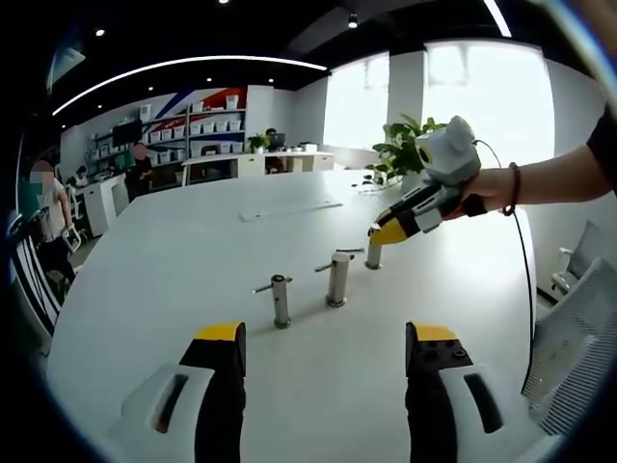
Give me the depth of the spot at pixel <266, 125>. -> About 4.61 m
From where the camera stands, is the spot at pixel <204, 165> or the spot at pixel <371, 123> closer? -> The spot at pixel <371, 123>
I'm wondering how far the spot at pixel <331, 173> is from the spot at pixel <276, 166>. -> About 3.08 m
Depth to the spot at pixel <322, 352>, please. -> About 0.17 m
